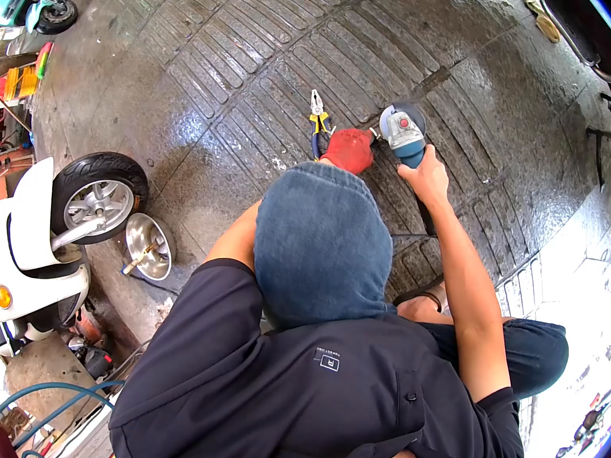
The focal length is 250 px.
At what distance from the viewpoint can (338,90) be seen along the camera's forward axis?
0.52 m

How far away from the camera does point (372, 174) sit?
1.868 feet

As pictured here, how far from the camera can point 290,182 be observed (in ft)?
0.69

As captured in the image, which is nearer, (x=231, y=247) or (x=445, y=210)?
(x=231, y=247)

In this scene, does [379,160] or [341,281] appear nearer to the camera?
[341,281]

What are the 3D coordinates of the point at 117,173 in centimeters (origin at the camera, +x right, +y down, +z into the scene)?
(-52.6, -15.5, 52.4)

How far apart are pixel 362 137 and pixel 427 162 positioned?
0.442 feet

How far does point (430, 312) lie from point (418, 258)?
153mm

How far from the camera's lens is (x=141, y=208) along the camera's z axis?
72.8 centimetres

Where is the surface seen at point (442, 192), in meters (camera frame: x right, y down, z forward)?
(0.254, -0.066, 0.398)

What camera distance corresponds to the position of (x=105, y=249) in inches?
35.21

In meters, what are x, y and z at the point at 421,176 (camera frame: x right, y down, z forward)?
(0.217, -0.096, 0.414)

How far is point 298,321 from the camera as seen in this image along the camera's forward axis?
0.896ft

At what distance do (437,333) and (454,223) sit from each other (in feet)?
0.67

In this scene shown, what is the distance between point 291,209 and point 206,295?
0.399 ft

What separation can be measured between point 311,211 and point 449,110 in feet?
1.71

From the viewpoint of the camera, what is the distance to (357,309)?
0.28m

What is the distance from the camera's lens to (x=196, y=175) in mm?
681

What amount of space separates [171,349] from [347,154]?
0.40 meters

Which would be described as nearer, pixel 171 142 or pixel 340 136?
pixel 340 136

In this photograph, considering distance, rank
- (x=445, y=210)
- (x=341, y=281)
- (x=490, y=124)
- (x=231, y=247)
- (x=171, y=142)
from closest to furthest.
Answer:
(x=341, y=281) < (x=231, y=247) < (x=445, y=210) < (x=490, y=124) < (x=171, y=142)

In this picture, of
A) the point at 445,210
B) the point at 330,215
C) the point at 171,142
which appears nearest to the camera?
the point at 330,215

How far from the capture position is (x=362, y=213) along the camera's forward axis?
193 mm
